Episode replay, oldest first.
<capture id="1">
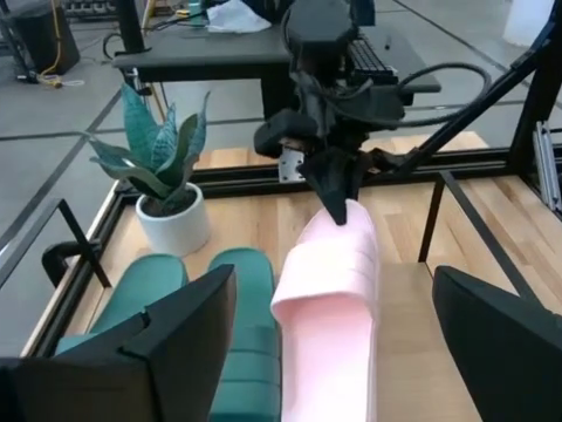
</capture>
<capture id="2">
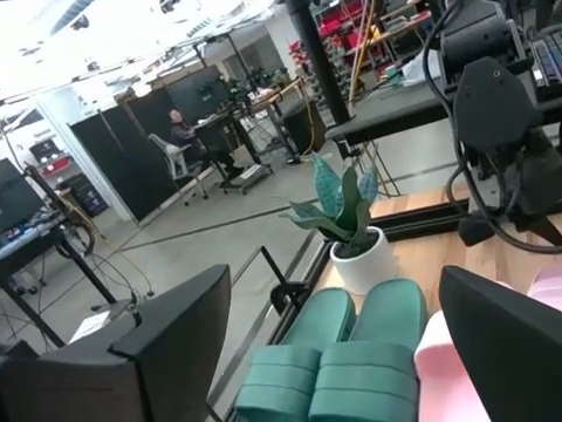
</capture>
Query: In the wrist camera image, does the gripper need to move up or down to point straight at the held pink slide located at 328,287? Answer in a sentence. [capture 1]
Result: Judging by the wrist camera, the tool tip reaches alignment with the held pink slide located at 328,287 by moving down.
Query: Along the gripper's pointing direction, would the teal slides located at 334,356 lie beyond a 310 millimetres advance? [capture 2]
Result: no
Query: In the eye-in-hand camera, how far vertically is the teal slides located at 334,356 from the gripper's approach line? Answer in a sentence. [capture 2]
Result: The vertical component of the teal slides located at 334,356's offset from the gripper axis, in the wrist image, is 215 millimetres down.
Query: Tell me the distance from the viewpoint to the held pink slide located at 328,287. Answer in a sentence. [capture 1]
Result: The held pink slide located at 328,287 is at a depth of 342 millimetres.
